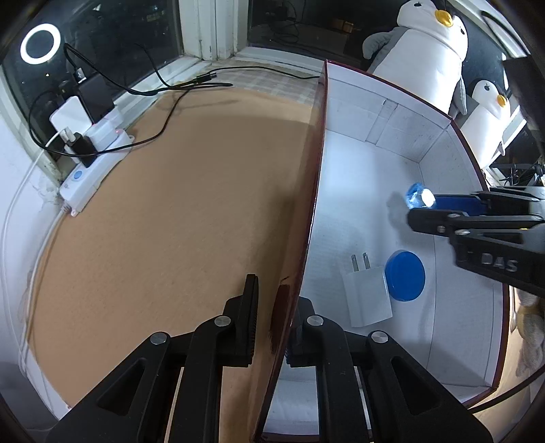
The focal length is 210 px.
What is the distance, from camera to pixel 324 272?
0.176 metres

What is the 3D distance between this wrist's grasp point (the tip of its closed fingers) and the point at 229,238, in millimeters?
69

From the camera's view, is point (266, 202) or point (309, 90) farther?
point (309, 90)

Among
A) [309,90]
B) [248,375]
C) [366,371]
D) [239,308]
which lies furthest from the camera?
[309,90]

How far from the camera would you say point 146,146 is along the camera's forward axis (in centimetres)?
23.0

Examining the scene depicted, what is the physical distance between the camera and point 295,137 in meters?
0.249

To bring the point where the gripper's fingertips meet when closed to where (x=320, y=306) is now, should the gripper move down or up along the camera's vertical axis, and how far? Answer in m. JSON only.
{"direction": "down", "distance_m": 0.032}

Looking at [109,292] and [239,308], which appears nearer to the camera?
[239,308]

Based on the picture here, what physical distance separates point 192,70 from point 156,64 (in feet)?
0.273

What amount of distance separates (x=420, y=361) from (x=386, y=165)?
24.5 cm

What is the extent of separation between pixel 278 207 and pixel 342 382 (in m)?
0.169

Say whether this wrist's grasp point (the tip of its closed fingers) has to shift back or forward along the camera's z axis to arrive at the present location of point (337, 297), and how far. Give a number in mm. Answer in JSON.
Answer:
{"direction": "forward", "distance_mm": 37}

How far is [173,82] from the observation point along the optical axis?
0.994ft

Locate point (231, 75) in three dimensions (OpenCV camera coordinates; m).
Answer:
(-0.073, -0.293, 0.326)

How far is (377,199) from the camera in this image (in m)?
0.215

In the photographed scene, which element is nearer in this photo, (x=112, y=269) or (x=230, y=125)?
(x=112, y=269)

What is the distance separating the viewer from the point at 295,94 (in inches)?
11.80

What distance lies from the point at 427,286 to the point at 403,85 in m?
0.291

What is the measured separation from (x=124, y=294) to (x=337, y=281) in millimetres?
195

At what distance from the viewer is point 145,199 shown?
7.70 inches

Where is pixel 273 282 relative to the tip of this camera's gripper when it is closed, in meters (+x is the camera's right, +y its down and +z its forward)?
(0.004, 0.012, 0.041)

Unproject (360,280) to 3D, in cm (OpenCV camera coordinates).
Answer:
(7.4, 4.4, 15.3)

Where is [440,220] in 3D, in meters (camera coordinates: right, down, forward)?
(0.115, -0.004, 0.105)

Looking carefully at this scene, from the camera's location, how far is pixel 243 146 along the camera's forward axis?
0.235 meters

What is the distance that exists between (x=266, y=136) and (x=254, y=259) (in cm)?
15.6

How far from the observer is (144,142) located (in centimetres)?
22.8

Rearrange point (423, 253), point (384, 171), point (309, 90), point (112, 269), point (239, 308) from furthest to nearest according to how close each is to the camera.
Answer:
point (309, 90) → point (384, 171) → point (423, 253) → point (112, 269) → point (239, 308)
